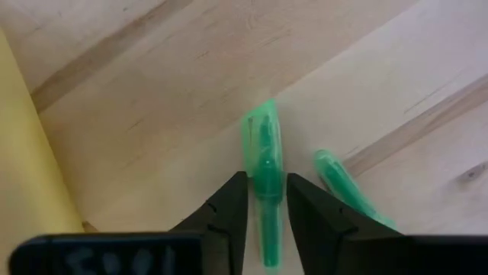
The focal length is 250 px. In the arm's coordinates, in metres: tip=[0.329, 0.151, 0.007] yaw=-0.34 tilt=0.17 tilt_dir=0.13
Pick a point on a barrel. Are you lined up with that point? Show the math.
Barrel: pixel (266, 194)
Spot straight below the gripper: (268, 182)
Gap right in the image ≈ -0.002 m
Gap up in the image ≈ -0.002 m
Image right, in the arm's axes = (cos(yaw), sin(yaw)) = (cos(-0.34), sin(-0.34)) = (0.943, -0.333)
Image up, in the arm's axes = (-sin(yaw), cos(yaw)) = (0.333, 0.943)
Move = gap right · image right + gap up · image up = -0.002 · (0.943, -0.333) + (-0.002) · (0.333, 0.943) = (-0.003, -0.001) m
New position = tip + move = (0.329, 0.151) + (-0.003, -0.001) = (0.326, 0.150) m
Length of the move = √((-0.003)² + (-0.001)²) = 0.003 m
Lined up (within 0.02 m)? 0.003 < 0.02, so yes
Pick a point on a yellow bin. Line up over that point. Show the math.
Yellow bin: pixel (23, 161)
Spot straight below the gripper: (268, 182)
Gap right in the image ≈ -0.091 m
Gap up in the image ≈ 0.018 m
Image right, in the arm's axes = (cos(yaw), sin(yaw)) = (cos(-0.34), sin(-0.34)) = (0.943, -0.333)
Image up, in the arm's axes = (-sin(yaw), cos(yaw)) = (0.333, 0.943)
Move = gap right · image right + gap up · image up = -0.091 · (0.943, -0.333) + 0.018 · (0.333, 0.943) = (-0.080, 0.047) m
New position = tip + move = (0.329, 0.151) + (-0.080, 0.047) = (0.249, 0.198) m
Length of the move = √((-0.080)² + 0.047²) = 0.093 m
Lined up already (within 0.02 m)? 0.093 ≥ 0.02, so no
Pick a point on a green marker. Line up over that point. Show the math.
Green marker: pixel (263, 153)
Spot straight below the gripper: (268, 182)
Gap right in the image ≈ -0.005 m
Gap up in the image ≈ 0.016 m
Image right, in the arm's axes = (cos(yaw), sin(yaw)) = (cos(-0.34), sin(-0.34)) = (0.943, -0.333)
Image up, in the arm's axes = (-sin(yaw), cos(yaw)) = (0.333, 0.943)
Move = gap right · image right + gap up · image up = -0.005 · (0.943, -0.333) + 0.016 · (0.333, 0.943) = (0.001, 0.017) m
New position = tip + move = (0.329, 0.151) + (0.001, 0.017) = (0.330, 0.168) m
Length of the move = √(0.001² + 0.017²) = 0.017 m
Lined up already (within 0.02 m)? 0.017 < 0.02, so yes
